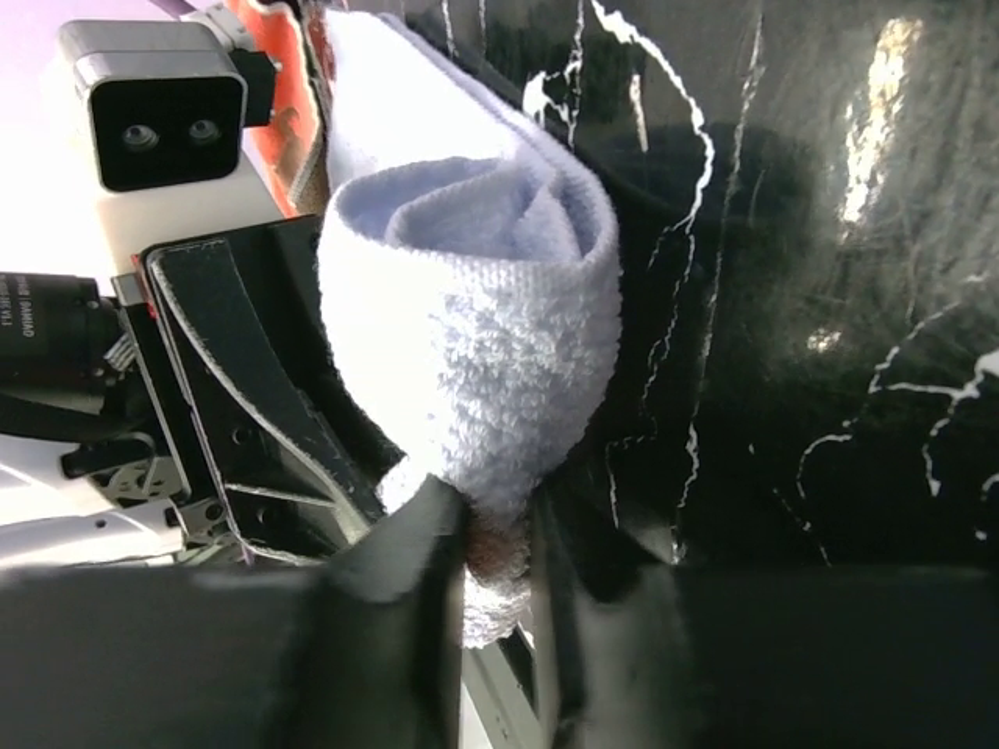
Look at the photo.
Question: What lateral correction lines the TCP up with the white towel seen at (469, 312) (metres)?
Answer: left 0.004 m

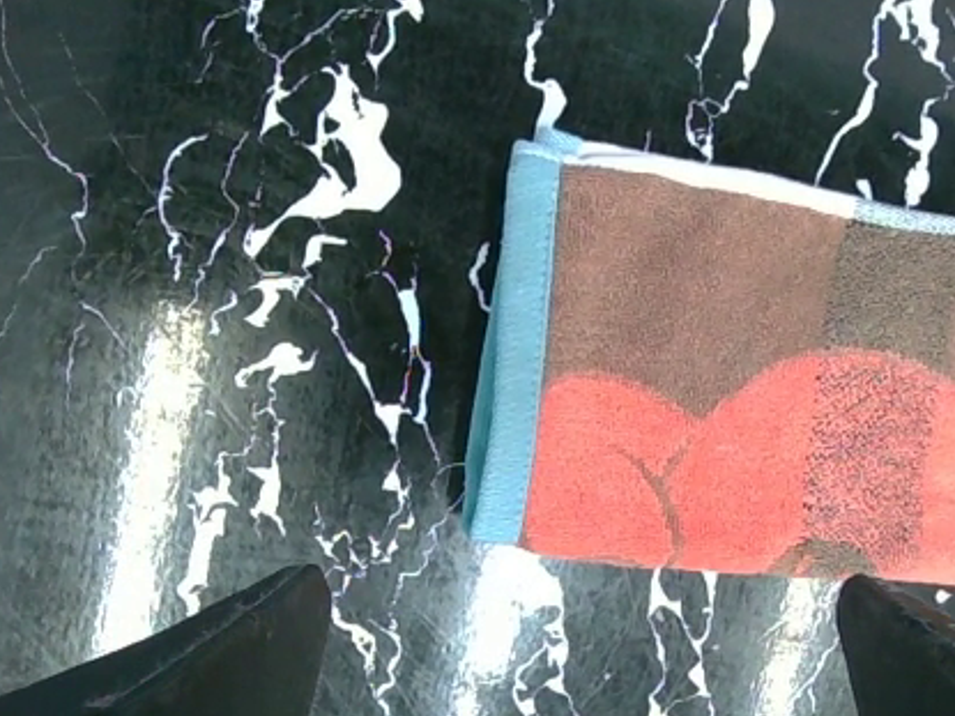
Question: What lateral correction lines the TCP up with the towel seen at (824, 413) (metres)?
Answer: right 0.078 m

